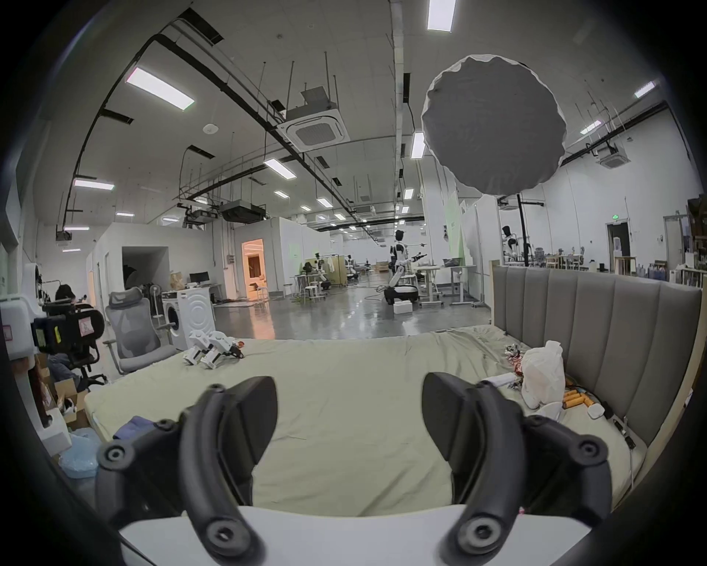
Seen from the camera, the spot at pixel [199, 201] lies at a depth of 5.8 m.
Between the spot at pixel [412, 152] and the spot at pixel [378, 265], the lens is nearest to the spot at pixel [412, 152].
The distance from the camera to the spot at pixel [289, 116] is 2.6 m.
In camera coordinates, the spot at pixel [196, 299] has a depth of 2.4 m.
